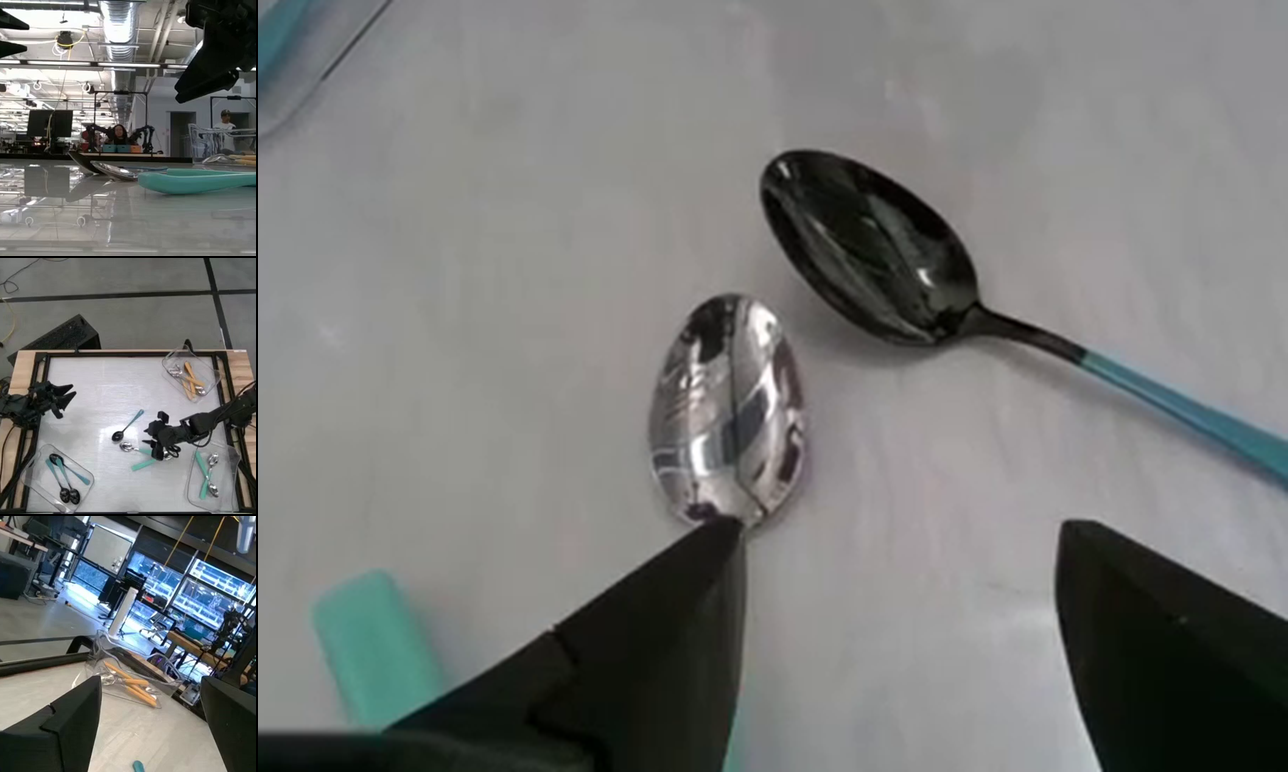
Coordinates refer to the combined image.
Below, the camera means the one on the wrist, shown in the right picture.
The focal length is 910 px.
Question: Any idea how far the spot at <841, 180> is from the black spoon at pixel <1140, 401>? Tell me briefly.
Answer: Estimated: 0.094 m.

Question: So how far away from us is the black spoon at pixel <1140, 401> in this picture? Answer in a sentence.
Answer: I'd say 0.225 m.

Question: I want to know how far the silver bowl at pixel <726, 420> is from the camera. Tell me briefly.
Answer: Roughly 0.207 m.

Question: Which lies at a shorter distance from the camera: the spot at <1243, 236> or the spot at <360, 580>? Tell me briefly.
Answer: Looks like the spot at <360, 580>.

Question: Length of the straight line joining the spot at <475, 510> and the silver bowl at pixel <726, 420>? Tell me briefly.
Answer: Around 0.071 m, point to point.

